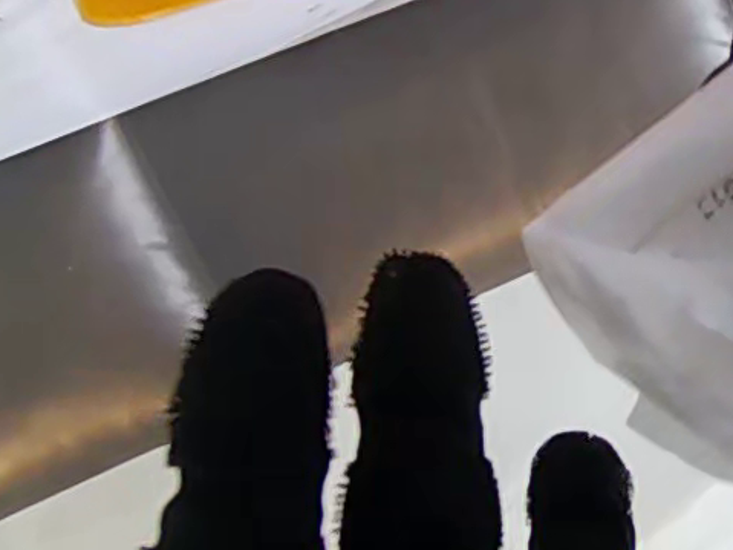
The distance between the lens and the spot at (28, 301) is 20 inches.
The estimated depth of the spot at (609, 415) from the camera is 21 inches.
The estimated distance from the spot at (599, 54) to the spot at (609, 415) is 9 inches.
